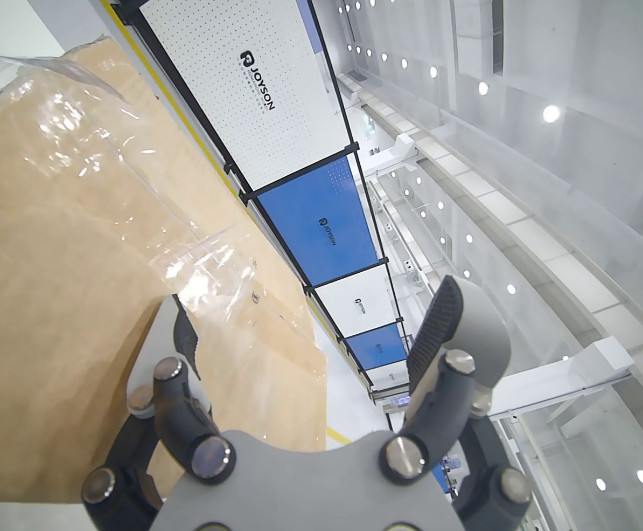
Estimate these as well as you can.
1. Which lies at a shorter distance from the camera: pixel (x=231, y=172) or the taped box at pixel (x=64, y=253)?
The taped box at pixel (x=64, y=253).
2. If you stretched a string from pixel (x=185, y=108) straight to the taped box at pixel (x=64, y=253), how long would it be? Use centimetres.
243.1 cm.
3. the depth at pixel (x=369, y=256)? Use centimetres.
332.2 cm.
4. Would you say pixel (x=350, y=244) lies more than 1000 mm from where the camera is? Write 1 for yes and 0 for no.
1
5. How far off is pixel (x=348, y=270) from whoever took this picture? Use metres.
3.457 m.
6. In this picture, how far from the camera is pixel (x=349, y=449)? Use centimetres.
5.9 cm.
